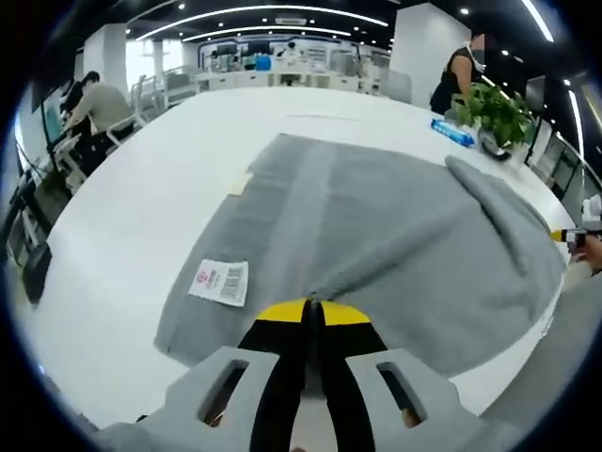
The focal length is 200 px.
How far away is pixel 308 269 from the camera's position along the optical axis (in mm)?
141

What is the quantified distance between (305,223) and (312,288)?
62 millimetres

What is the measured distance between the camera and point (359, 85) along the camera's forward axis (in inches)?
89.34

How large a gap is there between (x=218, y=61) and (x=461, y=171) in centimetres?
570.4

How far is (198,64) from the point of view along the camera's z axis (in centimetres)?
373.6

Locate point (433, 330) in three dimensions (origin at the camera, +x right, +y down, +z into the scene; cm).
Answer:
(9.0, 7.9, 10.7)

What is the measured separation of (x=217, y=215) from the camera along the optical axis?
0.175m

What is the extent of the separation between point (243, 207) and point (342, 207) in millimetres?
96

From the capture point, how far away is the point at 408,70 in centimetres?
238.5

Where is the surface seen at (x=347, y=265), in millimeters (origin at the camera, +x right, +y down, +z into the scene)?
(29, 34, 144)

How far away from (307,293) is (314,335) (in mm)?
30

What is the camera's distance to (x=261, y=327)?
80 mm

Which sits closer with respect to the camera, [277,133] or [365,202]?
[365,202]

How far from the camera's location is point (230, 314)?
0.358 ft

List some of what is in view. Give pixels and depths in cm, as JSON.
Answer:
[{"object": "towel", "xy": [376, 226], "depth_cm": 17.6}]

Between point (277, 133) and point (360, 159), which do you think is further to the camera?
point (277, 133)

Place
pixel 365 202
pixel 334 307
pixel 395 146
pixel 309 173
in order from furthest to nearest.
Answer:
pixel 395 146
pixel 309 173
pixel 365 202
pixel 334 307

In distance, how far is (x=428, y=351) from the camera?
0.314 ft
